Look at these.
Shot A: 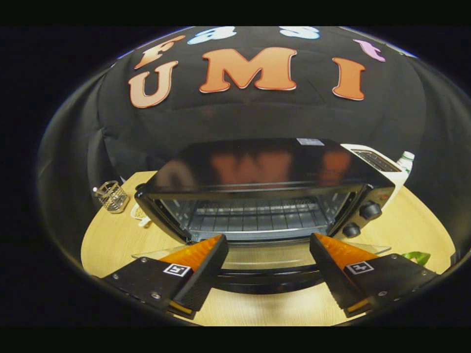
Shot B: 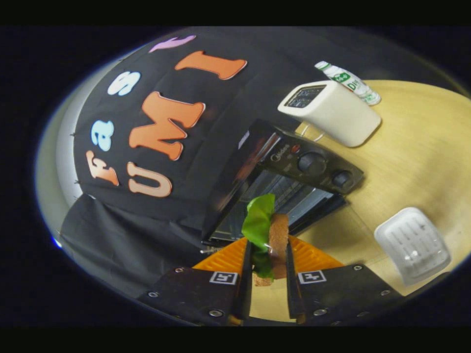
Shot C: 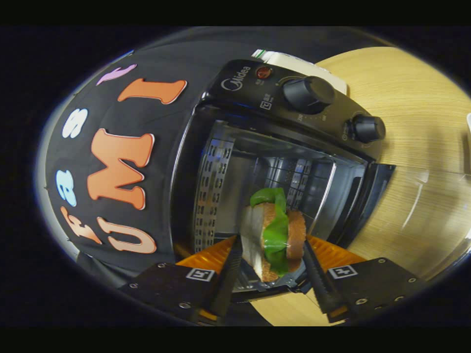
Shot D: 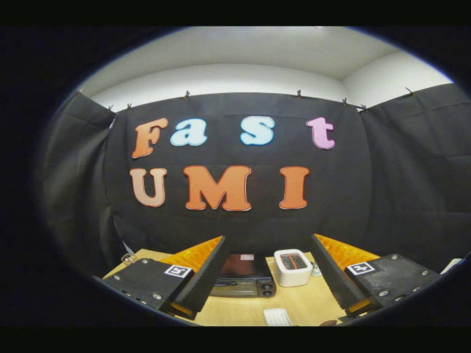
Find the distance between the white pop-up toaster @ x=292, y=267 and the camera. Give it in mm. 534
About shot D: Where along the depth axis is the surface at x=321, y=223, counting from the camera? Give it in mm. 916
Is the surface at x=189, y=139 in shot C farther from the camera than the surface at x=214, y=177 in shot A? No.
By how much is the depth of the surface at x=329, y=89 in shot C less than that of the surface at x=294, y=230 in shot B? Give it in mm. 204
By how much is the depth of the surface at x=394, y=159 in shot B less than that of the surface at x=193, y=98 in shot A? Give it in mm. 473
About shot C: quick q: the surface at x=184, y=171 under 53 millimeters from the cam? No.
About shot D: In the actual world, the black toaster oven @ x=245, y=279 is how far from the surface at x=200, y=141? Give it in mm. 939
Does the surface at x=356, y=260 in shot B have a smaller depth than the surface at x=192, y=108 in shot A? Yes.
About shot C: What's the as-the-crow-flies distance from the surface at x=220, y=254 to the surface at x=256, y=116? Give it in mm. 118
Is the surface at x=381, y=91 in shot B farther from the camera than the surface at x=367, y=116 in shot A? No.
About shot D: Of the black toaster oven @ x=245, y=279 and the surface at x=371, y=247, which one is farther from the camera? surface at x=371, y=247
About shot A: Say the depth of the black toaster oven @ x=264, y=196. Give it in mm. 183
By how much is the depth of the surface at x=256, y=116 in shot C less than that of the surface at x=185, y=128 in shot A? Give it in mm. 621
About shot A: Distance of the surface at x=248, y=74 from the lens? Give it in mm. 549
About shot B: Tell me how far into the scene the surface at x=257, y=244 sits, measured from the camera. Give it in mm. 120
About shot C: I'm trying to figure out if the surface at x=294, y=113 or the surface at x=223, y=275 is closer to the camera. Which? surface at x=223, y=275
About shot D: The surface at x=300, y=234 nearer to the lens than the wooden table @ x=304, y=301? No.
